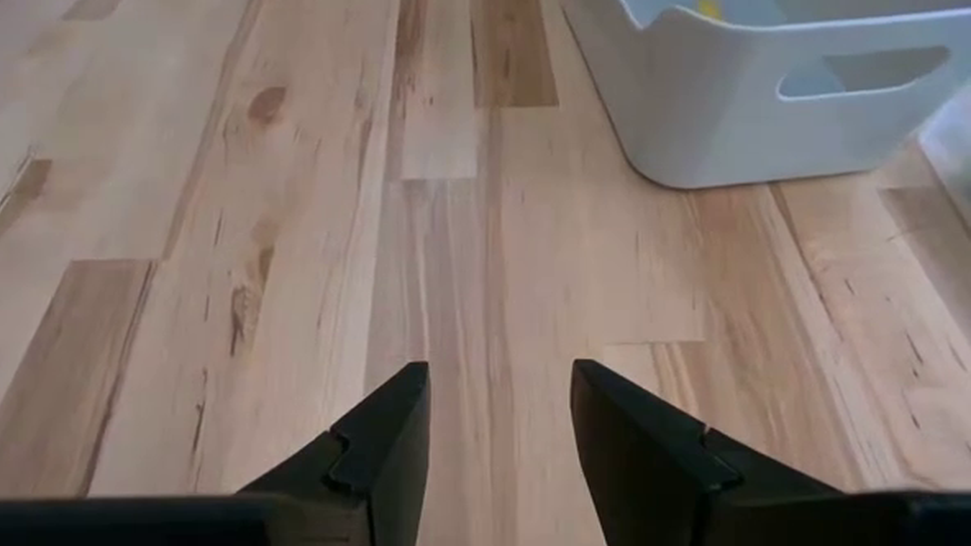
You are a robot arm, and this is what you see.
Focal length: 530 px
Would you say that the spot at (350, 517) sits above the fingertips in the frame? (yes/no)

no

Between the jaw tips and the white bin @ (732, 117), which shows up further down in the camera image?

the jaw tips

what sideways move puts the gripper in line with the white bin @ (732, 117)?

right by 9.3 cm

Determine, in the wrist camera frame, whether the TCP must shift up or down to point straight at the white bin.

up

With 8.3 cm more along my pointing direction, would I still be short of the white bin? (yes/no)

yes

